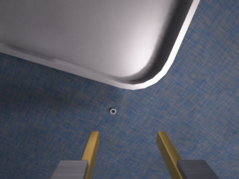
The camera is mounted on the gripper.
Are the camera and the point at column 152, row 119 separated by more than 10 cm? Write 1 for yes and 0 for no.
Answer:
1
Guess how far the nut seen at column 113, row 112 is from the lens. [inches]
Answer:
The camera is 7.5 in from the nut seen at column 113, row 112.
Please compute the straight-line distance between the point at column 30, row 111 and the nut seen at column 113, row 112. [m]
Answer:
Close to 0.143 m.
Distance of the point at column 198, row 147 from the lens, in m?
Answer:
I'd say 0.223 m.
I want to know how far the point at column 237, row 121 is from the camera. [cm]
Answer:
It's 20.7 cm away.
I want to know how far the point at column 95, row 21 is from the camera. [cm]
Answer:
The camera is 14.9 cm from the point at column 95, row 21.
